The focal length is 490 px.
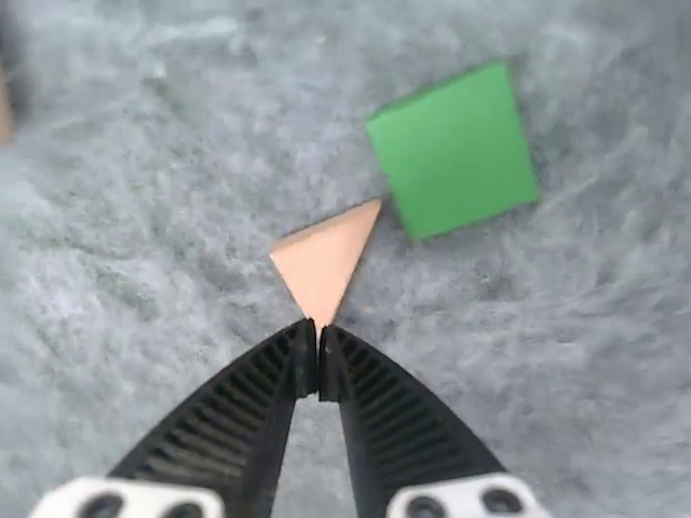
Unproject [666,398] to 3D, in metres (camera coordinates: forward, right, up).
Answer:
(0.171, 0.108, -0.049)

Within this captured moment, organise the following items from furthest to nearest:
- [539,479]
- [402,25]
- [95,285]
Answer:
[539,479] → [95,285] → [402,25]

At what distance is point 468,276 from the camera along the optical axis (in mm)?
151

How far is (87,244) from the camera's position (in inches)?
5.84

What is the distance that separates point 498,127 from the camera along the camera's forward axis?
124 millimetres

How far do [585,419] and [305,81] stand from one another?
0.149 m

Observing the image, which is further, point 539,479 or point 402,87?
point 539,479

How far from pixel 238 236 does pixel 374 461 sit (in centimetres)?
8.4

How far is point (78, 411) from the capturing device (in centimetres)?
17.5

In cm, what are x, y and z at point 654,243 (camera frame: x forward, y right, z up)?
(14.6, 8.8, 0.5)

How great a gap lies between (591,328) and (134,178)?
0.148 m

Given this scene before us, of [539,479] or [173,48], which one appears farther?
[539,479]

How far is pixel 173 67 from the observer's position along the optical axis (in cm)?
12.6

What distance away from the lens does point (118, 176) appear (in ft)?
0.457

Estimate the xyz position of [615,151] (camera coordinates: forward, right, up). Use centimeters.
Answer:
(13.4, 7.1, 3.0)

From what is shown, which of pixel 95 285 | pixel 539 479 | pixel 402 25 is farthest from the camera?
pixel 539 479

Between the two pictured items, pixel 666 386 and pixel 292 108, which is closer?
pixel 292 108

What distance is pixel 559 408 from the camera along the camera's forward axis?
0.569 feet

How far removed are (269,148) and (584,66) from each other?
85 millimetres

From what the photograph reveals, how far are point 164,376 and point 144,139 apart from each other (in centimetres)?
8.1

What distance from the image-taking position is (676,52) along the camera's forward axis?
0.406 ft

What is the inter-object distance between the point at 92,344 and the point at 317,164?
0.099 m

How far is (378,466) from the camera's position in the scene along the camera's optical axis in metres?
0.084
